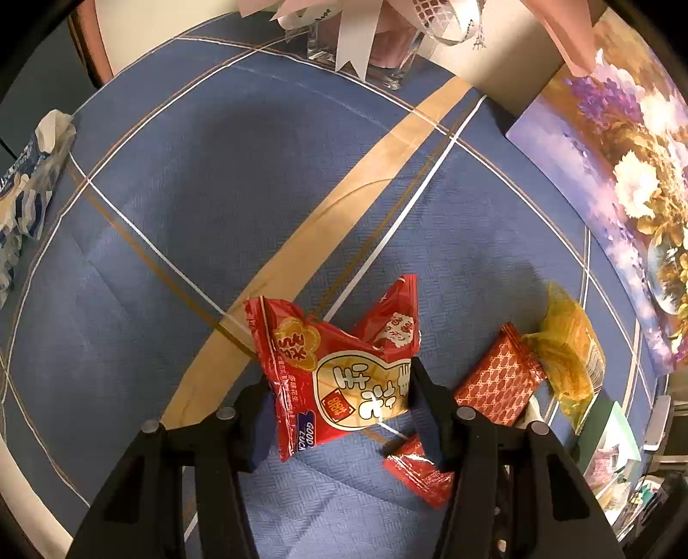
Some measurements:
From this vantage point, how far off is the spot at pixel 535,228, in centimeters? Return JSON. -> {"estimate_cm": 18.5}
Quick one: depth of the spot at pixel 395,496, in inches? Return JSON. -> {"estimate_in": 4.9}
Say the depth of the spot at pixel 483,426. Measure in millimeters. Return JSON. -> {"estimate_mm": 66}
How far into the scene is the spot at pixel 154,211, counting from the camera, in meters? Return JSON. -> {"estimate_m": 0.137}
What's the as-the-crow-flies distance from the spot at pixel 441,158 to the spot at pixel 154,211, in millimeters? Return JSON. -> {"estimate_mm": 216}
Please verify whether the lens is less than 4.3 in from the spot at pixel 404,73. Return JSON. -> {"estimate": false}
